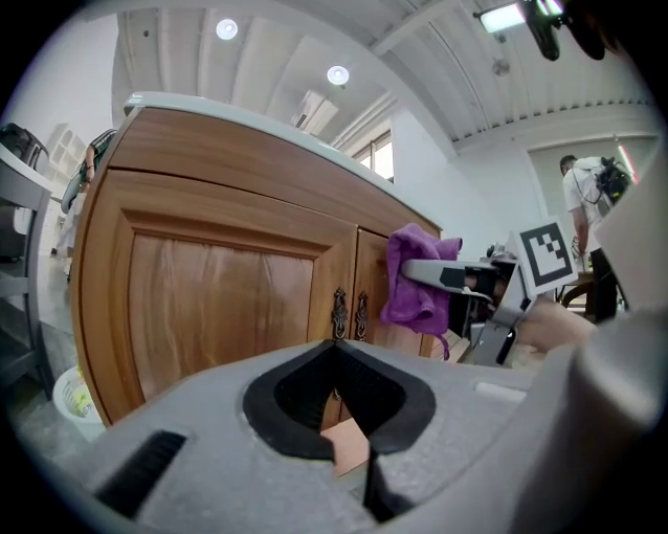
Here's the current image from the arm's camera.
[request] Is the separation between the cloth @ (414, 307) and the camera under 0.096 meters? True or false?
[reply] False
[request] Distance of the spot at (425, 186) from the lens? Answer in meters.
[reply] Approximately 2.358 meters.
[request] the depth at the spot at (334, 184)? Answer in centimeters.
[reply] Around 17.5 centimeters.
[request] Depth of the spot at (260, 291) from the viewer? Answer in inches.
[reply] Looks like 5.4 inches.
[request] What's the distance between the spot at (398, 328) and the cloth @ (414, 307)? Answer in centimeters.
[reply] I'd say 10.7 centimeters.
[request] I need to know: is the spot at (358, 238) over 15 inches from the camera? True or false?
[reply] False
